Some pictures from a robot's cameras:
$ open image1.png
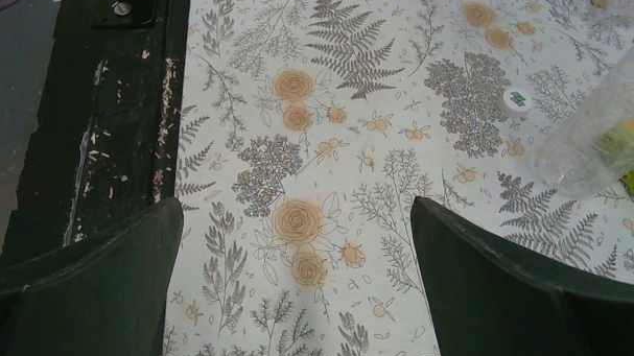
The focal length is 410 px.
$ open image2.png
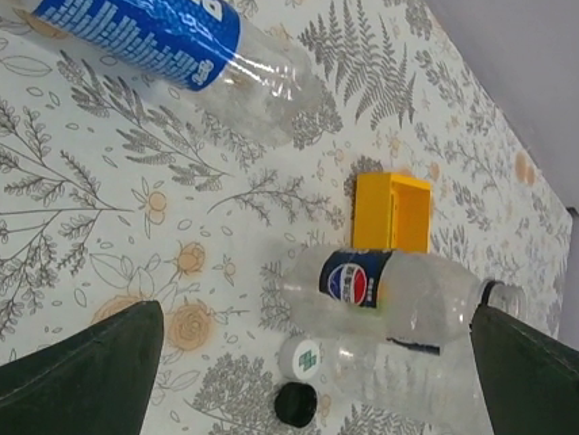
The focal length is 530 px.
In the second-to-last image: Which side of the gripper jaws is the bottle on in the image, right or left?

right

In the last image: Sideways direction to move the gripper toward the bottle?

right

